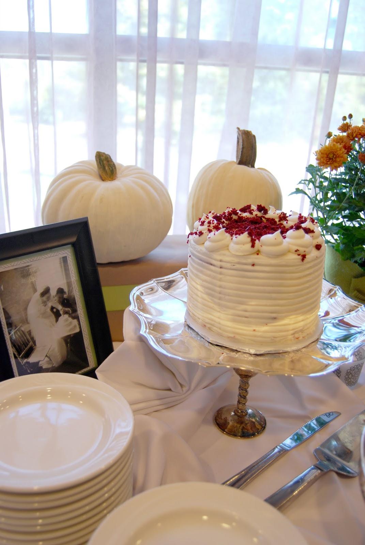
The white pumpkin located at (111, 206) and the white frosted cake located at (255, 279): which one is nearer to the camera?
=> white frosted cake
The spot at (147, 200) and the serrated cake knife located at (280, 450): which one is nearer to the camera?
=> serrated cake knife located at (280, 450)
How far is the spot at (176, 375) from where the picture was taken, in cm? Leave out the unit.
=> 99.1
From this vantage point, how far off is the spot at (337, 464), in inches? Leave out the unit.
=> 33.9
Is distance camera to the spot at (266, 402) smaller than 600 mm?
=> nope
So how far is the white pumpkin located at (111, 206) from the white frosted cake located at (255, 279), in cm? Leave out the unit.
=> 37.5
